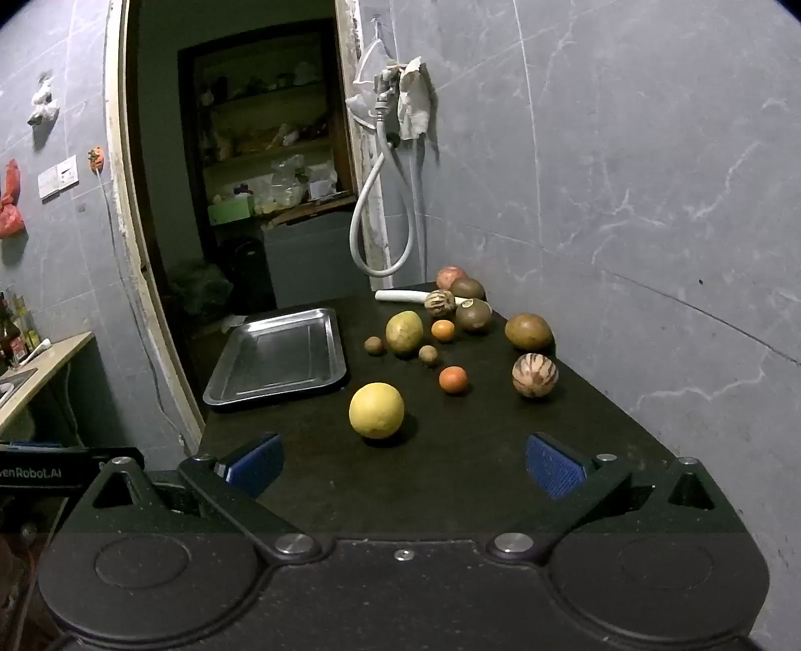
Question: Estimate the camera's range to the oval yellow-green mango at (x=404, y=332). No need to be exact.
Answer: 54 cm

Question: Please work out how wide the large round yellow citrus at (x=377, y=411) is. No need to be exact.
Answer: 6 cm

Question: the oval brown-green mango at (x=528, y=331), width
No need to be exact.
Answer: 6 cm

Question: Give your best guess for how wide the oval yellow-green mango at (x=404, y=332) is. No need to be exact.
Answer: 6 cm

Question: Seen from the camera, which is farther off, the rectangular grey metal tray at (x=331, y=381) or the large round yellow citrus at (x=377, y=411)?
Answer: The rectangular grey metal tray

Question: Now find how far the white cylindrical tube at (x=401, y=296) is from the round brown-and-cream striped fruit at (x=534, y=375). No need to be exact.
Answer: 41 cm

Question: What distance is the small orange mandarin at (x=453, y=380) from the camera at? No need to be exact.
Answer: 45 cm

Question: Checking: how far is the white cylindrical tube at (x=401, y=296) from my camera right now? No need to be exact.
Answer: 76 cm

